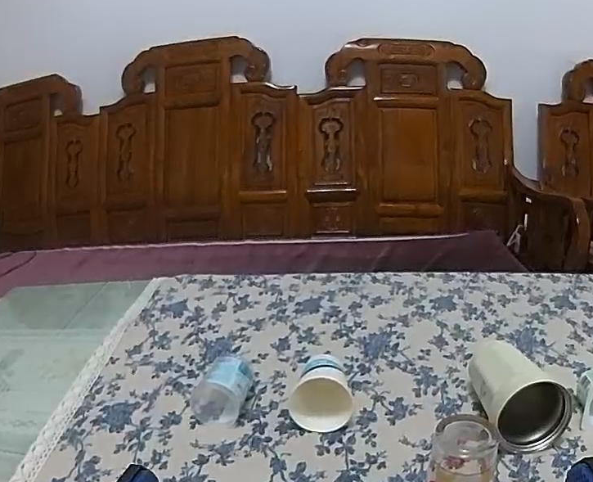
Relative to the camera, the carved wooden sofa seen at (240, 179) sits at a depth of 1.65m.
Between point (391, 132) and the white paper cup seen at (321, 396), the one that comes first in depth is the white paper cup seen at (321, 396).
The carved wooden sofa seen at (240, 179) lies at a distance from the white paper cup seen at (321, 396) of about 1.20m.
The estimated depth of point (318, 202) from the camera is 1.63m.
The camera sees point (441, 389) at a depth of 0.60m.
